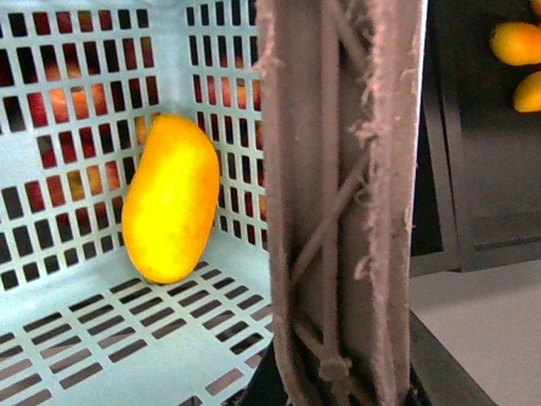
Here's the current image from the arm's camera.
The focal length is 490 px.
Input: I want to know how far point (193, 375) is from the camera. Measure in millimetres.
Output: 264 millimetres
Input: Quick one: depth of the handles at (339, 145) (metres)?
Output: 0.067 metres
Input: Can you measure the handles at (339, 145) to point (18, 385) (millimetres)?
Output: 267 millimetres
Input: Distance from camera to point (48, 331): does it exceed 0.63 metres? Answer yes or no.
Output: No
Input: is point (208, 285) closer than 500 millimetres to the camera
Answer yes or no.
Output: Yes
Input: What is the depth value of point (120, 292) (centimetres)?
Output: 32.7 centimetres
